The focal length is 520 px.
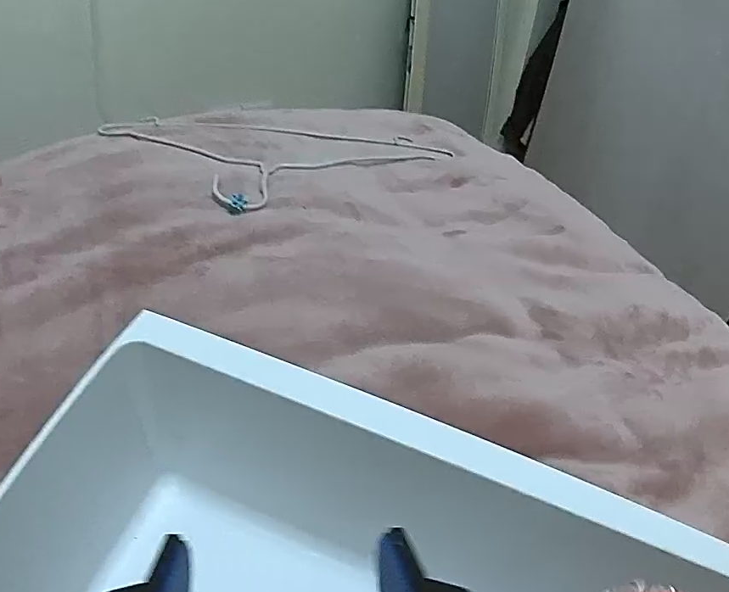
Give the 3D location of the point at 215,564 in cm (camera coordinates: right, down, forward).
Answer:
(-6.7, 12.2, 20.9)

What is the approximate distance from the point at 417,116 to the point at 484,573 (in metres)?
0.594

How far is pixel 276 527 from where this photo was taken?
0.226m

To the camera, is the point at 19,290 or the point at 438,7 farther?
the point at 438,7

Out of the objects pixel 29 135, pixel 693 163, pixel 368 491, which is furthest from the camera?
pixel 693 163

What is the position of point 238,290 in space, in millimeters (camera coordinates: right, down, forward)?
(-83, -5, 338)

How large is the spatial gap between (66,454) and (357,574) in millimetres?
143

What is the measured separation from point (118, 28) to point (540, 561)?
1.121 meters

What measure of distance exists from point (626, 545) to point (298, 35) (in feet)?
4.181

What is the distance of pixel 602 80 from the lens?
1443 mm

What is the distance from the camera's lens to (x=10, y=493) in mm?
125

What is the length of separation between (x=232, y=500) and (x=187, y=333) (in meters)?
0.096

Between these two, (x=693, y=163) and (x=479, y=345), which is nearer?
(x=479, y=345)

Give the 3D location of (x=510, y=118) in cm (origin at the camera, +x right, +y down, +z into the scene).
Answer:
(53.9, -66.2, 178.0)

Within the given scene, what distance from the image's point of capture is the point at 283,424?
180 millimetres

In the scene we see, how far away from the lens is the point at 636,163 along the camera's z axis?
143.4cm

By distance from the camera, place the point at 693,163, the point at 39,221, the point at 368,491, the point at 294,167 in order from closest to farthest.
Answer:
1. the point at 368,491
2. the point at 39,221
3. the point at 294,167
4. the point at 693,163

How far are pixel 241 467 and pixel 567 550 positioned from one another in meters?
0.138

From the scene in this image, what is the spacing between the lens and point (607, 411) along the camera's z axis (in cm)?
31.6

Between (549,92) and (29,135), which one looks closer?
(29,135)

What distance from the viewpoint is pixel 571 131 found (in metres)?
1.608

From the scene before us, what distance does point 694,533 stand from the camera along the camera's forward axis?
15.5 cm

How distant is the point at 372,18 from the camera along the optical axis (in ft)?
4.132
